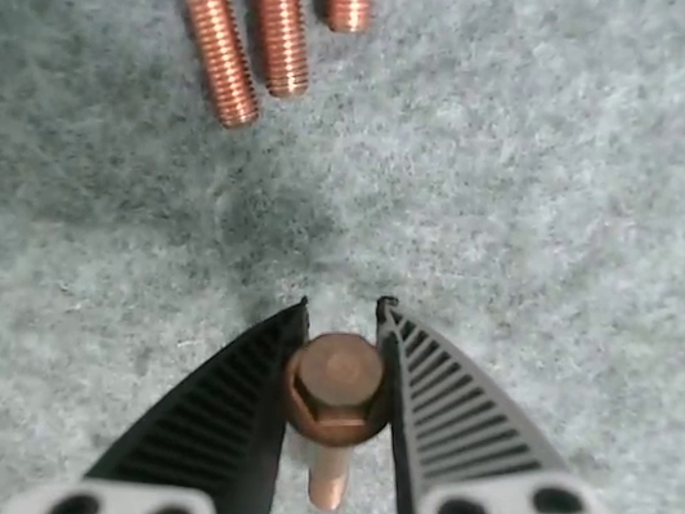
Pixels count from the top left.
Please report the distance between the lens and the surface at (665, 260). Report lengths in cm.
That's 14.1 cm.

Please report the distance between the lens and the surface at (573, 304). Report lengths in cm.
That's 14.6 cm.

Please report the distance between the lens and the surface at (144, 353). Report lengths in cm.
That's 15.7 cm.

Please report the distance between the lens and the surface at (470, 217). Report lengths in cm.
That's 13.9 cm.

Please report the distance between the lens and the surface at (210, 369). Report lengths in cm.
That's 10.7 cm.

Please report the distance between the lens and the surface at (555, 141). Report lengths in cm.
That's 13.1 cm.

